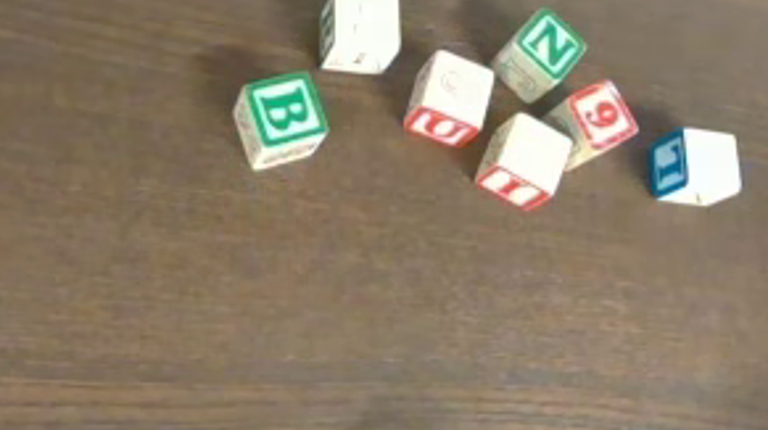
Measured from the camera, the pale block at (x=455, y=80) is 394 mm away.
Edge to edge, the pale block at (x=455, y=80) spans 33 mm.
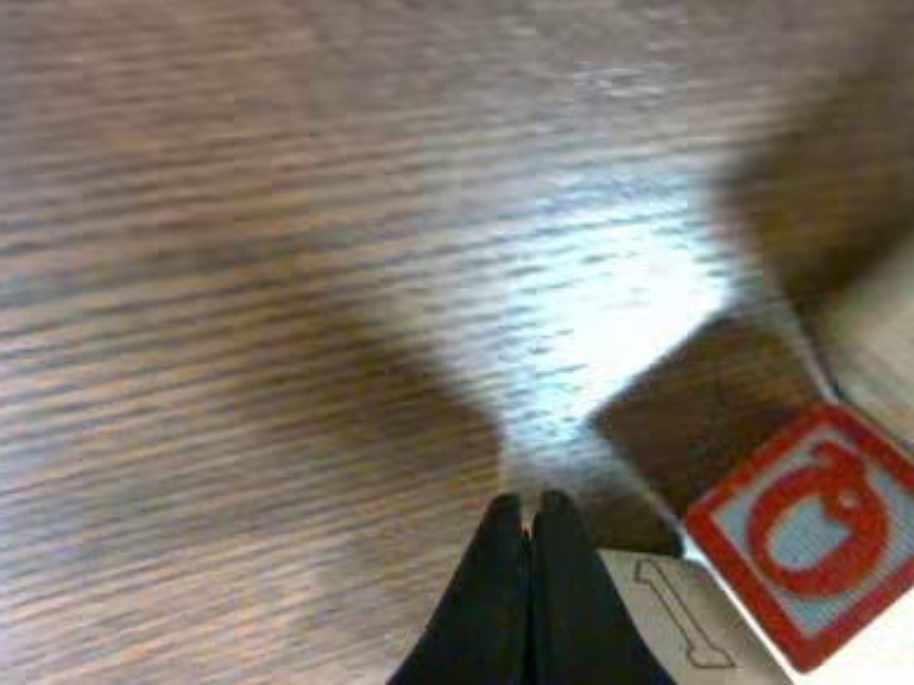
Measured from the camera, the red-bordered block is 103 mm away.
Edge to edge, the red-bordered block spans 29 mm.
